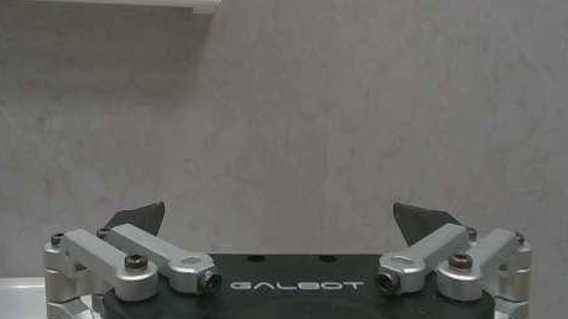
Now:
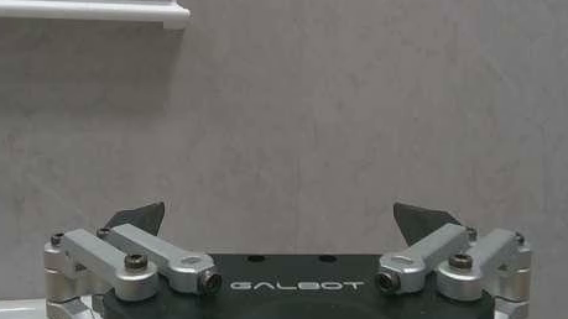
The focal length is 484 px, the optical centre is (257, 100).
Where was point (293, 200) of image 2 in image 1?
[319, 187]
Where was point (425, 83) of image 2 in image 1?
[455, 72]
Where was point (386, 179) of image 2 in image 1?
[413, 169]
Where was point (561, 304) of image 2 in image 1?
out of view
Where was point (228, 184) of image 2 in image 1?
[254, 170]
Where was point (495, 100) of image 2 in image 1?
[527, 91]
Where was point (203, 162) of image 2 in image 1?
[230, 147]
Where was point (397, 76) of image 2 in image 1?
[427, 64]
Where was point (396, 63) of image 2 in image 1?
[426, 51]
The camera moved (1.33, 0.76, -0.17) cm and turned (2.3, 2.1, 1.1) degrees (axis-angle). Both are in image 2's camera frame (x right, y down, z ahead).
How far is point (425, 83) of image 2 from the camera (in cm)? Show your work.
Same point in image 1: (455, 72)
Lens distortion: small
Without the rotation = (455, 72) rotated by (-2.3, -2.1, -1.1) degrees = (434, 88)
Disparity in x = 434 - 425 = 9 px, too small to triangulate
Depth by eye: about 70.0 cm
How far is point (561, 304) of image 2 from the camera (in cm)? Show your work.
Same point in image 1: out of view, so can't triangulate
Depth by eye: about 76.3 cm
